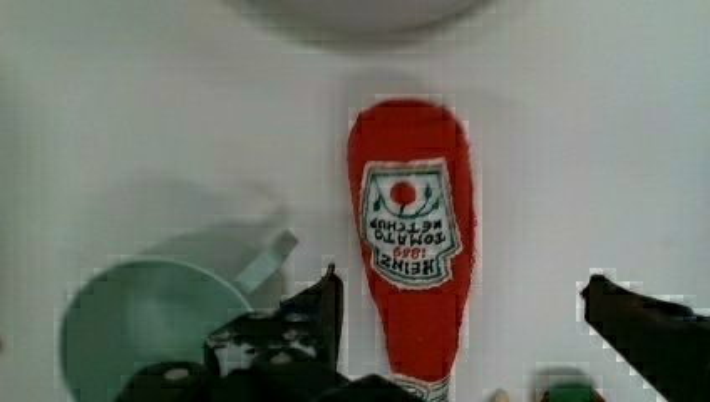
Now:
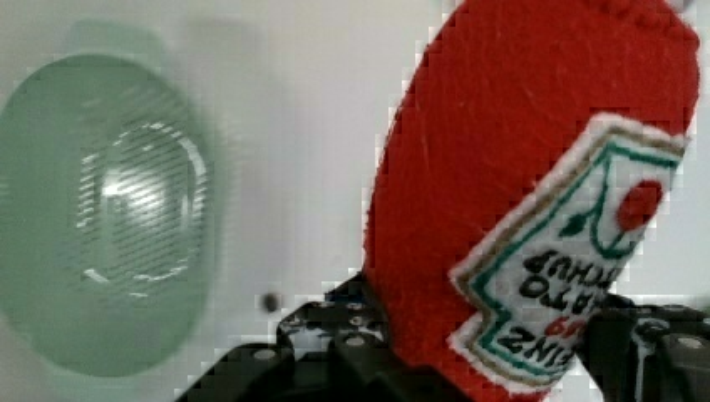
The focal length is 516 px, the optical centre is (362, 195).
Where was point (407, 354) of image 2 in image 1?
moved
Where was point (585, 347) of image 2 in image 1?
on the gripper
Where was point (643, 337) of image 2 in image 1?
on the gripper
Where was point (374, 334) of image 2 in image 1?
on the gripper
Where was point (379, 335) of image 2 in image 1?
on the gripper
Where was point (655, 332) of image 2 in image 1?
on the gripper
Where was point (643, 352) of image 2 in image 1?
on the gripper
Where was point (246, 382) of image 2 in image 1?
on the gripper
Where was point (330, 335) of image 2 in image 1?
on the gripper
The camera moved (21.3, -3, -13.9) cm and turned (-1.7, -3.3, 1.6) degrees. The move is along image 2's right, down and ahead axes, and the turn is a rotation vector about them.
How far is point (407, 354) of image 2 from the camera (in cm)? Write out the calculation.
Match in image 1: it moved, so can't triangulate
Depth ≈ 13.1 cm
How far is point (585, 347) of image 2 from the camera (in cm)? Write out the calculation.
Match in image 1: it moves with the camera, so can't triangulate
Depth ≈ 14.5 cm
